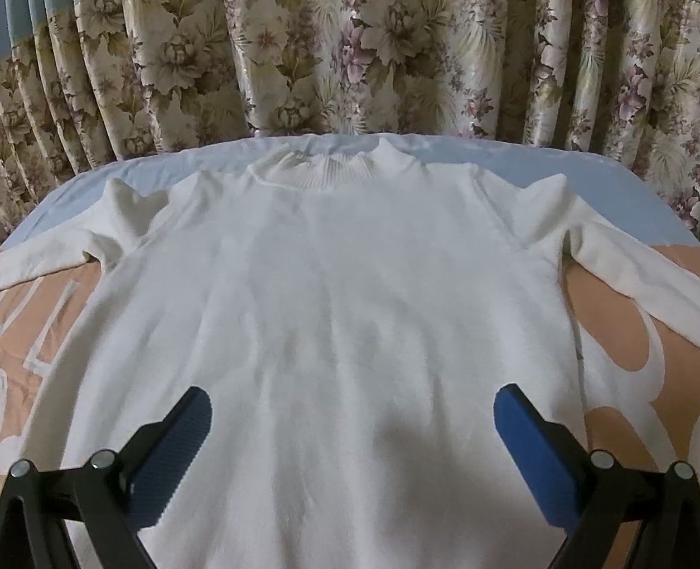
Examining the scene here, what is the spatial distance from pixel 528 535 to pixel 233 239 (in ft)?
0.97

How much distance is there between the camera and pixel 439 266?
244mm

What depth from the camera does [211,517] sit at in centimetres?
12.7

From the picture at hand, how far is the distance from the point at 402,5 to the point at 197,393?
26.13 inches

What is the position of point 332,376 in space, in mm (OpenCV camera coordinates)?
(-10, 51, 186)

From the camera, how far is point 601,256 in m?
0.22

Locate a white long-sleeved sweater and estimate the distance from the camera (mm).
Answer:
(351, 310), 219 mm

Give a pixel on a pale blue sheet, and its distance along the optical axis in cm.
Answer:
[546, 160], 38.5 cm

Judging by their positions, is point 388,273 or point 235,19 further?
point 235,19

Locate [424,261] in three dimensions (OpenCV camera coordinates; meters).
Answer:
(0.055, -0.017, 0.250)

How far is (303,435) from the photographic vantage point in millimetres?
160

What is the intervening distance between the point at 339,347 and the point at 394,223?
0.429 feet

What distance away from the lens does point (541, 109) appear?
0.49 metres

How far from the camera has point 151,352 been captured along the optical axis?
0.20 m

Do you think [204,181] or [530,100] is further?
[530,100]

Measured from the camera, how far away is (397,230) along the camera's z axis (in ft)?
0.91

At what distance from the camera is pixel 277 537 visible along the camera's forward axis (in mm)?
122

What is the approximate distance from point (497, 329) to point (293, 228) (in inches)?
7.20

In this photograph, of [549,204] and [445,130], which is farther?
[445,130]
